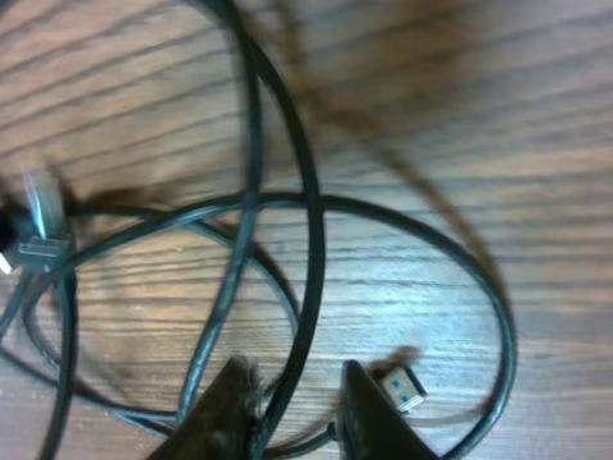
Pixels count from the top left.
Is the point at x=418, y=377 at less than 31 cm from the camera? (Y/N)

Y

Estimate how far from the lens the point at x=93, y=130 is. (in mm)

around 130 mm

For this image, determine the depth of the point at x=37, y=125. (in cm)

around 13.4 cm

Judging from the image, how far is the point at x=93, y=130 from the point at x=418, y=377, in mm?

around 142 mm

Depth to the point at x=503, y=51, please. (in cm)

around 10.0 cm

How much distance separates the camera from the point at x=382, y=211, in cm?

around 12.5 cm

